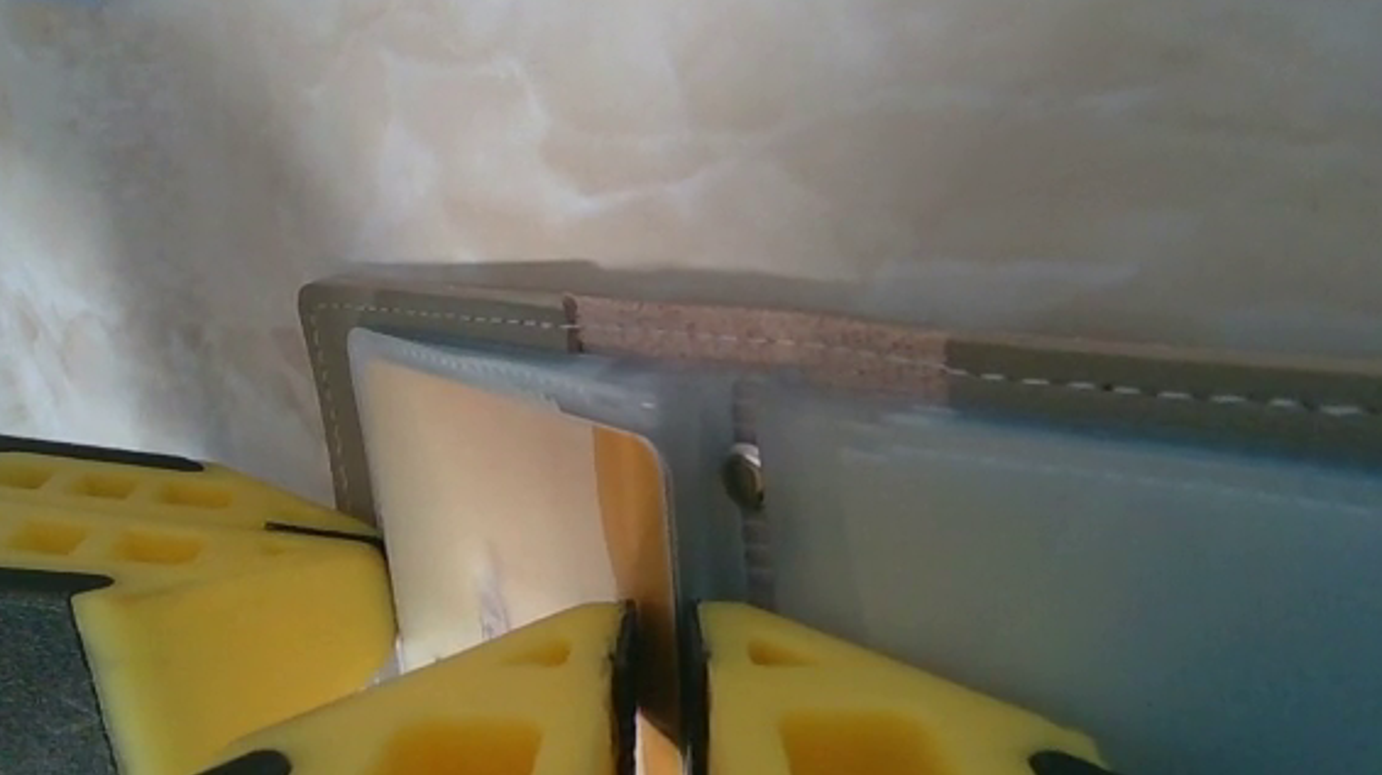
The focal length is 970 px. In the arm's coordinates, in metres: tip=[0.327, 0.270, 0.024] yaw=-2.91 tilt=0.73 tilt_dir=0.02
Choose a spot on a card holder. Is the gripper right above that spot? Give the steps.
Card holder: pixel (1150, 546)
Where the gripper would land: (664, 650)
Error right in the picture ~ 0.039 m
Error up in the picture ~ 0.025 m
Picture right, in the arm's axes = (cos(yaw), sin(yaw)) = (cos(-2.91), sin(-2.91)) = (-0.973, -0.230)
Picture up, in the arm's axes = (-sin(yaw), cos(yaw)) = (0.230, -0.973)
Move = error right * picture right + error up * picture up = 0.039 * (-0.973, -0.230) + 0.025 * (0.230, -0.973) = (-0.032, -0.033) m
New position = tip + move = (0.327, 0.270) + (-0.032, -0.033) = (0.295, 0.237) m
Length of the move = sqrt((-0.032)**2 + (-0.033)**2) = 0.046 m
Lined up (within 0.02 m)? 0.046 >= 0.02, so no
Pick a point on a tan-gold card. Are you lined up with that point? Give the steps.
Tan-gold card: pixel (487, 473)
Where the gripper would land: (664, 650)
Error right in the picture ~ -0.029 m
Error up in the picture ~ 0.008 m
Picture right, in the arm's axes = (cos(yaw), sin(yaw)) = (cos(-2.91), sin(-2.91)) = (-0.973, -0.230)
Picture up, in the arm's axes = (-sin(yaw), cos(yaw)) = (0.230, -0.973)
Move = error right * picture right + error up * picture up = -0.029 * (-0.973, -0.230) + 0.008 * (0.230, -0.973) = (0.030, -0.001) m
New position = tip + move = (0.327, 0.270) + (0.030, -0.001) = (0.357, 0.269) m
Length of the move = sqrt(0.030**2 + (-0.001)**2) = 0.030 m
Lined up (within 0.02 m)? 0.030 >= 0.02, so no
